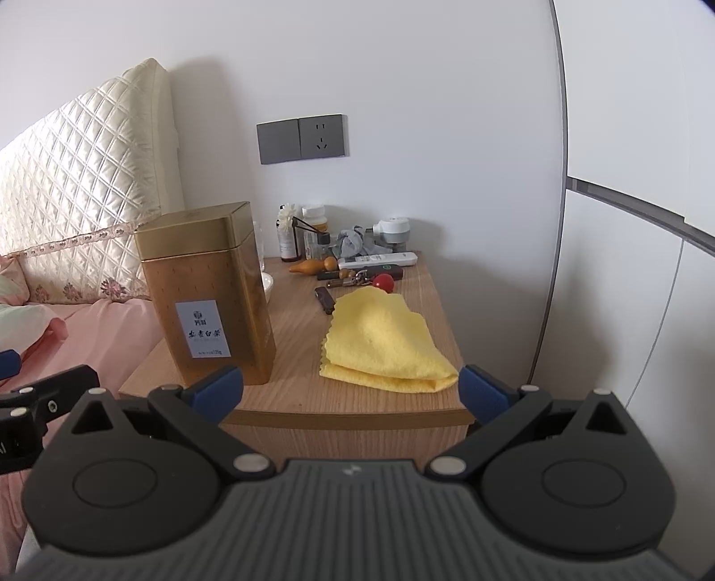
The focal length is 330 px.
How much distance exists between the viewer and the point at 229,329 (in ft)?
0.90

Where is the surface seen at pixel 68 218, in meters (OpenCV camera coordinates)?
(-0.639, -0.164, 0.542)

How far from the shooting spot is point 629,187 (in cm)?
38.2

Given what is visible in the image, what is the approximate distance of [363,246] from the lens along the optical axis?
616 millimetres

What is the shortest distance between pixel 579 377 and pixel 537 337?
20.0cm

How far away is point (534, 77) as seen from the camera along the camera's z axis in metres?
0.49

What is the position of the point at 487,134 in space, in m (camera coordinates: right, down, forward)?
(0.262, -0.301, 0.557)

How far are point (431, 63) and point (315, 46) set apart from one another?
0.720 feet

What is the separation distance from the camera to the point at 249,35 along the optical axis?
0.49 m

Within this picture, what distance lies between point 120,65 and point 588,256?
3.564 feet

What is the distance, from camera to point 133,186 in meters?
0.51

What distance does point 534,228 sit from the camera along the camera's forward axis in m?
0.63

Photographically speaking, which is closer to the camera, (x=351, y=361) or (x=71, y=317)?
(x=351, y=361)

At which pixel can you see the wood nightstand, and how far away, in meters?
(295, 398), 0.300 meters

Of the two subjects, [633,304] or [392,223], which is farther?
[392,223]

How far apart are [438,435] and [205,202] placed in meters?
0.62

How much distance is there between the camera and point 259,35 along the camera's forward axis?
1.625 ft

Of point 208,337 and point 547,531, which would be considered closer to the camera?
point 547,531
